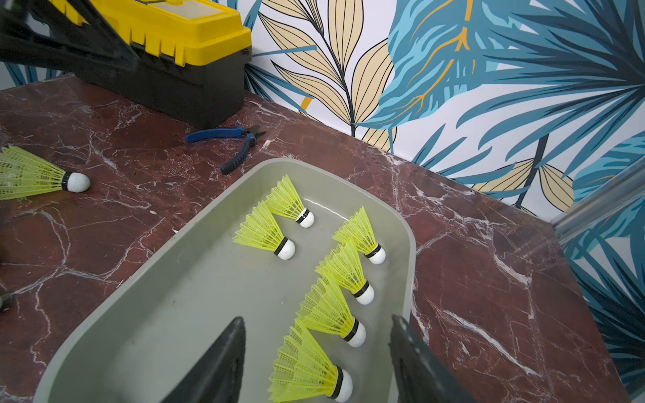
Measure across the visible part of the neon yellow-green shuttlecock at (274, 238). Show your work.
Real size: about 7.6 cm
Edge pixels: (246, 220), (294, 251)
Apparent size = sqrt((294 - 246)^2 + (251 - 220)^2) = 57 px
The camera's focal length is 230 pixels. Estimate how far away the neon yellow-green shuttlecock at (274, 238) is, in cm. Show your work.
Depth = focal length * real size / apparent size = 230 * 7.6 / 57 = 30.7 cm
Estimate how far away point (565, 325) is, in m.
0.350
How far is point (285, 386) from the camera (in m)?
0.223
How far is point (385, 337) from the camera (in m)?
0.250
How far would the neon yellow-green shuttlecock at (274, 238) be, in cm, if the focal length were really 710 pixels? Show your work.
Depth = focal length * real size / apparent size = 710 * 7.6 / 57 = 94.7 cm
